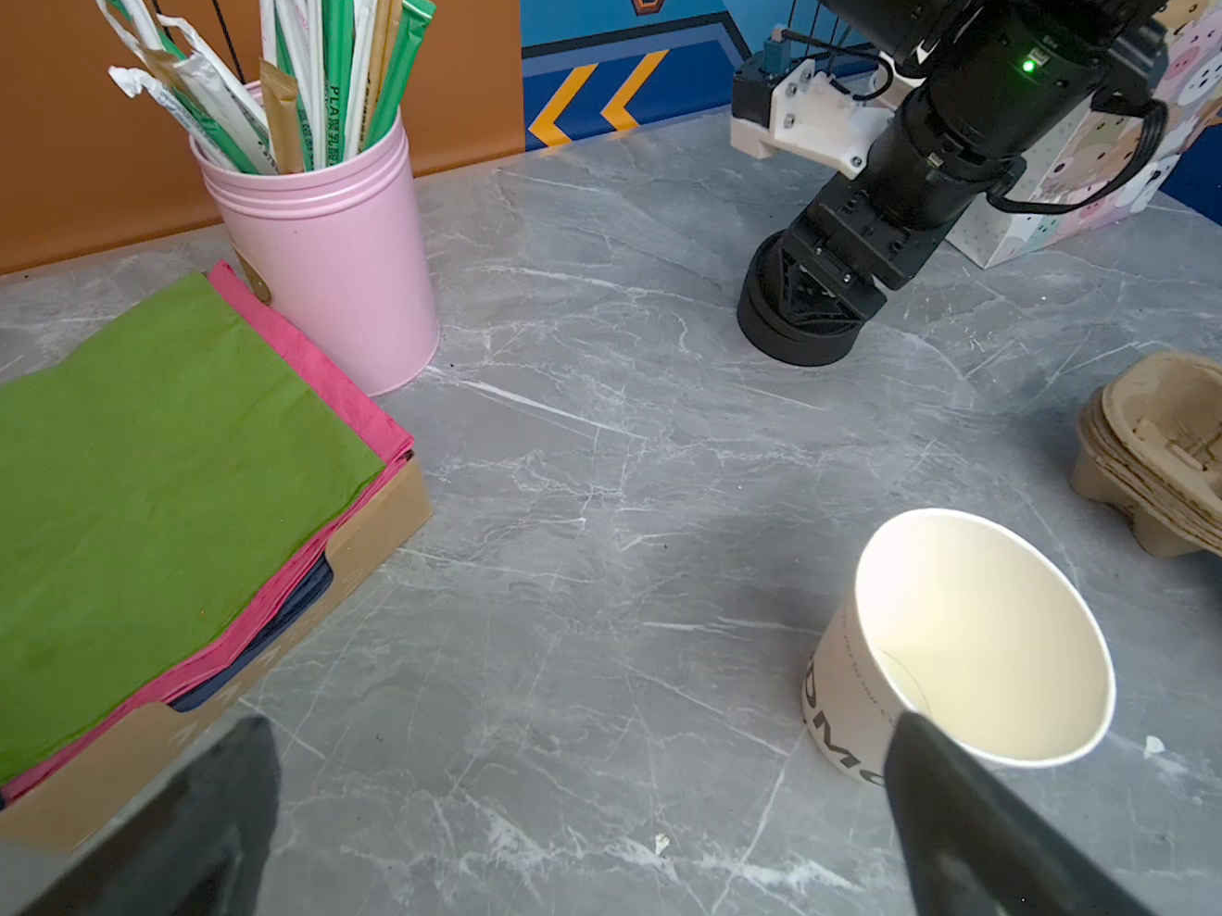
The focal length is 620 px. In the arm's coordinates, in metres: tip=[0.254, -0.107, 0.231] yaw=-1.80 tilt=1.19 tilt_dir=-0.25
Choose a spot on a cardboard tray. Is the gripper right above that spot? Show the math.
Cardboard tray: pixel (72, 805)
Spot straight below the gripper: (560, 900)
Offset right in the image ≈ -0.199 m
Offset up in the image ≈ 0.030 m
Image right, in the arm's axes = (cos(yaw), sin(yaw)) = (cos(-1.80), sin(-1.80)) = (-0.227, -0.974)
Image up, in the arm's axes = (-sin(yaw), cos(yaw)) = (0.974, -0.227)
Move = offset right · image right + offset up · image up = -0.199 · (-0.227, -0.974) + 0.030 · (0.974, -0.227) = (0.074, 0.187) m
New position = tip + move = (0.254, -0.107) + (0.074, 0.187) = (0.328, 0.080) m
Distance to move = √(0.074² + 0.187²) = 0.201 m
Lined up (within 0.02 m)? 0.201 ≥ 0.02, so no
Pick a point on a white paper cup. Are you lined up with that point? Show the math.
White paper cup: pixel (962, 634)
Spot straight below the gripper: (560, 900)
Offset right in the image ≈ 0.182 m
Offset up in the image ≈ 0.084 m
Image right, in the arm's axes = (cos(yaw), sin(yaw)) = (cos(-1.80), sin(-1.80)) = (-0.227, -0.974)
Image up, in the arm's axes = (-sin(yaw), cos(yaw)) = (0.974, -0.227)
Move = offset right · image right + offset up · image up = 0.182 · (-0.227, -0.974) + 0.084 · (0.974, -0.227) = (0.041, -0.196) m
New position = tip + move = (0.254, -0.107) + (0.041, -0.196) = (0.295, -0.303) m
Distance to move = √(0.041² + (-0.196)²) = 0.200 m
Lined up (within 0.02 m)? 0.200 ≥ 0.02, so no
